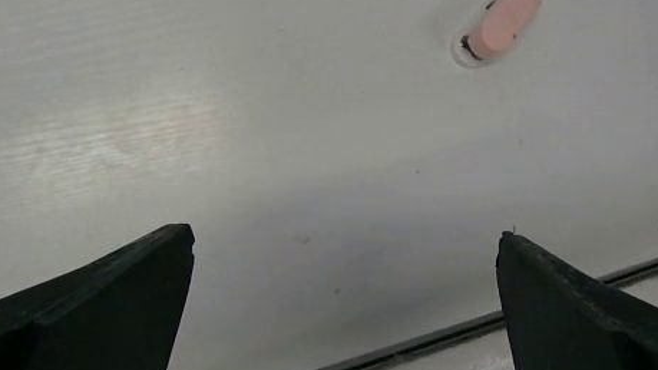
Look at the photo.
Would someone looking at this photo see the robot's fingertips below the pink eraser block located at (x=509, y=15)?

Yes.

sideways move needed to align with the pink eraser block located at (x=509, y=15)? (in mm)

About 95 millimetres to the right, I think.

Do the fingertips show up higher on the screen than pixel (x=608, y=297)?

Yes.

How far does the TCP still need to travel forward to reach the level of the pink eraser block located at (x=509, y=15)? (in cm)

Approximately 22 centimetres.

